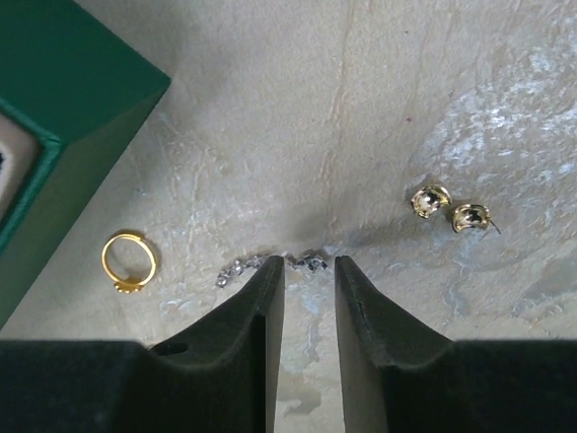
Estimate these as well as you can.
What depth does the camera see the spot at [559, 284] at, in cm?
15.3 centimeters.

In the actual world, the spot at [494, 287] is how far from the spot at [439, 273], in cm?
2.1 centimeters.

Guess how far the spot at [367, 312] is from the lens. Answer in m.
0.093 meters.

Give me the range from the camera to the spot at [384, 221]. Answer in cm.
15.1 centimeters.

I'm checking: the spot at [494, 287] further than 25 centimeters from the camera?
No.

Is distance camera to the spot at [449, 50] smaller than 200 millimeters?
Yes.

